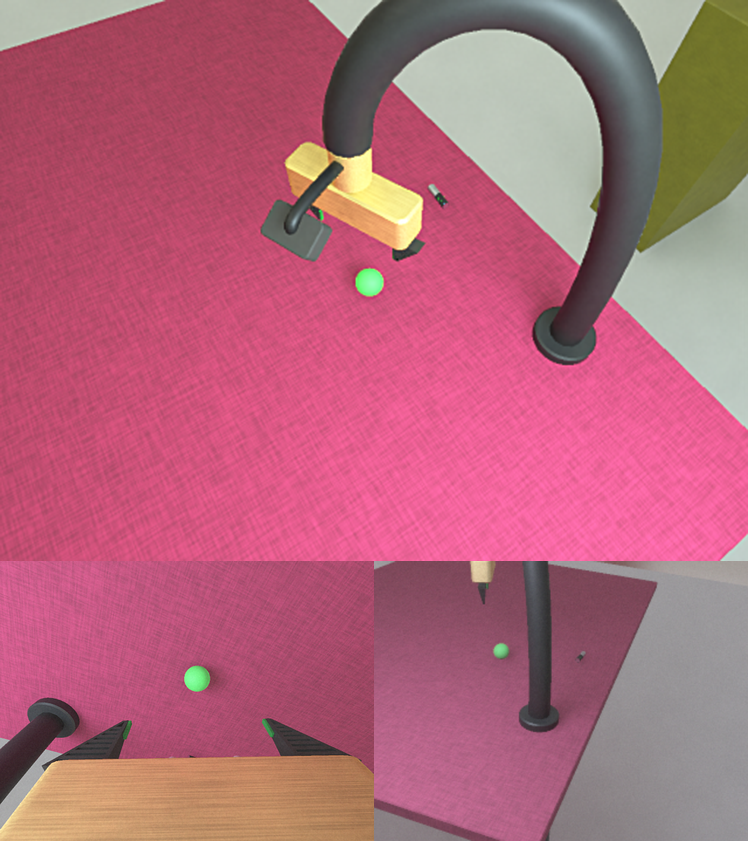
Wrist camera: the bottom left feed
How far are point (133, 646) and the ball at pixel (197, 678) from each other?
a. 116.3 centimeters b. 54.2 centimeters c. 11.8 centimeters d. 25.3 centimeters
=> c
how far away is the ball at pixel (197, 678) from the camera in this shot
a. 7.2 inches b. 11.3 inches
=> b
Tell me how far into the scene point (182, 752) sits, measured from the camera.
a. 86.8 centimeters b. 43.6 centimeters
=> b
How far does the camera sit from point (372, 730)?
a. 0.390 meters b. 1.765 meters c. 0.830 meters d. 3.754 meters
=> a
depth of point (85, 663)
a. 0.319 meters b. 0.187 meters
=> a
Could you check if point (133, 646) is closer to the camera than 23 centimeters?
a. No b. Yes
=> a
